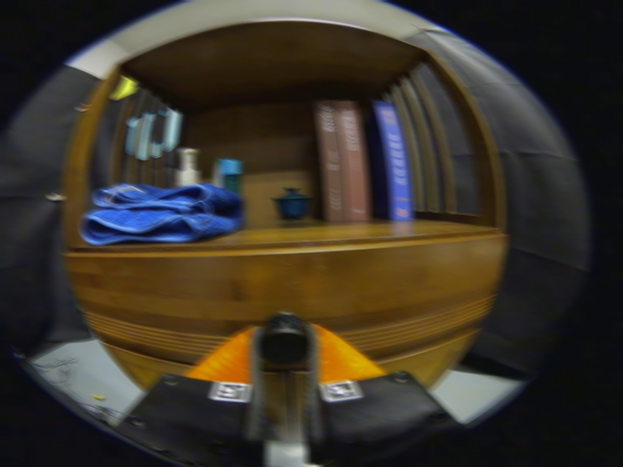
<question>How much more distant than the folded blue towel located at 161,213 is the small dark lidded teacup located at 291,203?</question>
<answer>around 22.2 cm</answer>
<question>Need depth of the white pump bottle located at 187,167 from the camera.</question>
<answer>around 34.7 cm</answer>
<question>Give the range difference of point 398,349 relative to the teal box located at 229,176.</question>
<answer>around -17.8 cm</answer>
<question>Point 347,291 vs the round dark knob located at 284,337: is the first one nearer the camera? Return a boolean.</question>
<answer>false</answer>
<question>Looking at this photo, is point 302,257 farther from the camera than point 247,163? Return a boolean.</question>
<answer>false</answer>
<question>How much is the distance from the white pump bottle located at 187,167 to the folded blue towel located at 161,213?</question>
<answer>around 24.5 cm</answer>
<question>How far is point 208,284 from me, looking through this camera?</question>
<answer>around 14.8 cm</answer>
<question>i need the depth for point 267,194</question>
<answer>around 49.0 cm</answer>
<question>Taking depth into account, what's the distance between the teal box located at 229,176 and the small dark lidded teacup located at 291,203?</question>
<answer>around 13.0 cm</answer>
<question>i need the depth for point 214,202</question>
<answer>around 20.8 cm</answer>
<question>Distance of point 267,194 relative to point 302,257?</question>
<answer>around 37.1 cm</answer>
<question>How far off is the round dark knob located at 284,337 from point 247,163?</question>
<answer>around 46.9 cm</answer>
